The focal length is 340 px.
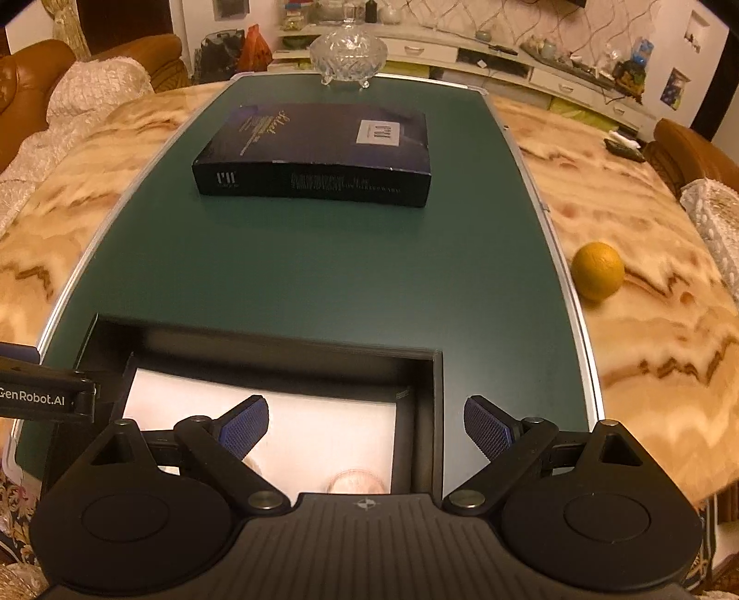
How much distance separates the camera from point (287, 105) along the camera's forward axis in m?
0.41

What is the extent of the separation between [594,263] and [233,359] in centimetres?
34.5

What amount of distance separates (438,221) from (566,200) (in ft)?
0.79

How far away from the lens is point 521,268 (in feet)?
1.08

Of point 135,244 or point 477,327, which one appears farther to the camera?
point 135,244

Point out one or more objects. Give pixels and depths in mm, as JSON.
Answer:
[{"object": "green mat", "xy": [324, 268], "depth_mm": 314}, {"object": "marble table", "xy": [647, 300], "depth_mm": 341}, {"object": "open black box", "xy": [259, 342], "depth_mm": 214}, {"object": "crystal bowl", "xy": [347, 53], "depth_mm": 479}, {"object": "closed black box", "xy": [314, 155], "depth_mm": 334}, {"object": "orange fruit", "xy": [598, 273], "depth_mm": 292}]

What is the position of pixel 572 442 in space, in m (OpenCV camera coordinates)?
(0.056, 0.034, 0.077)

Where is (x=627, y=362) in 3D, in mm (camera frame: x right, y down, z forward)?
(282, 48, 291)

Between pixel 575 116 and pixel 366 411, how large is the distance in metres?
2.25

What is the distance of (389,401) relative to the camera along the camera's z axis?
0.25 meters

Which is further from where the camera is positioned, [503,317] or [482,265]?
[482,265]

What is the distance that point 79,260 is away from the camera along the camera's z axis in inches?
12.01

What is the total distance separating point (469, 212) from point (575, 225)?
17.2 centimetres

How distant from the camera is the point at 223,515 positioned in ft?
0.16

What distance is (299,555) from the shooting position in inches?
1.67

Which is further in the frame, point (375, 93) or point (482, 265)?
point (375, 93)

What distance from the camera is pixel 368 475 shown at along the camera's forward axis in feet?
0.65

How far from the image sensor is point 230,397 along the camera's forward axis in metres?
0.24
